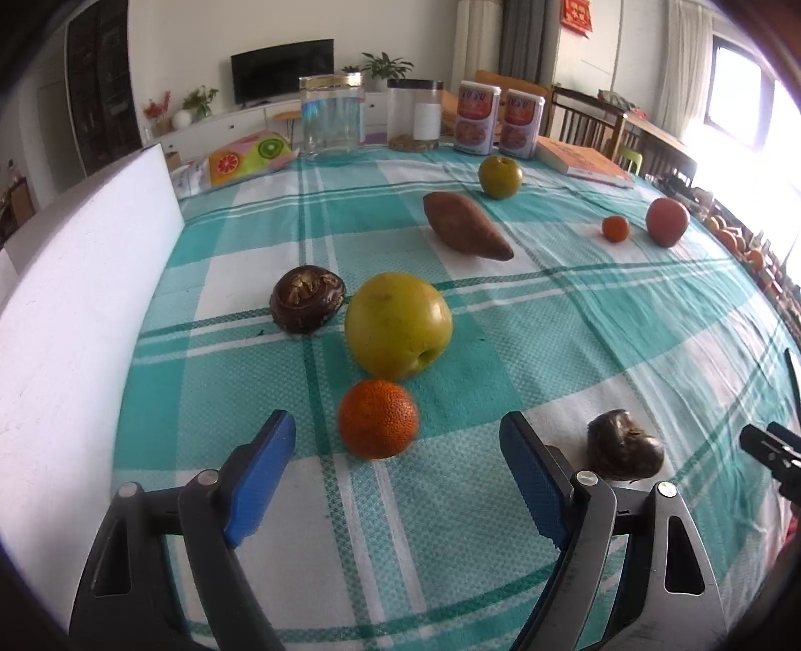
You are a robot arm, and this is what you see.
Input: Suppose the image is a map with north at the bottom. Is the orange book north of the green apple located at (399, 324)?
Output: no
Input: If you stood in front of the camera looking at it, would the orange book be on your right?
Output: no
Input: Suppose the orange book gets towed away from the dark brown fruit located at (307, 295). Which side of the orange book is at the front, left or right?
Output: right
